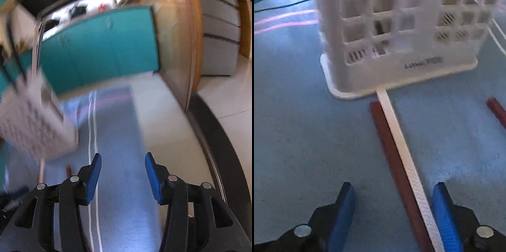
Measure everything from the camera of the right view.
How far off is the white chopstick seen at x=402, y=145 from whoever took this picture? 13.6 cm.
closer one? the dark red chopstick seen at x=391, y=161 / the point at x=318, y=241 The point at x=318, y=241.
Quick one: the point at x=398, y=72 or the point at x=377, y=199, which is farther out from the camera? The point at x=398, y=72.
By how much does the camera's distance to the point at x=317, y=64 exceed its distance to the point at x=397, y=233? 6.7 cm.
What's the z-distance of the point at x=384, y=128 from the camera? 14.4 cm.
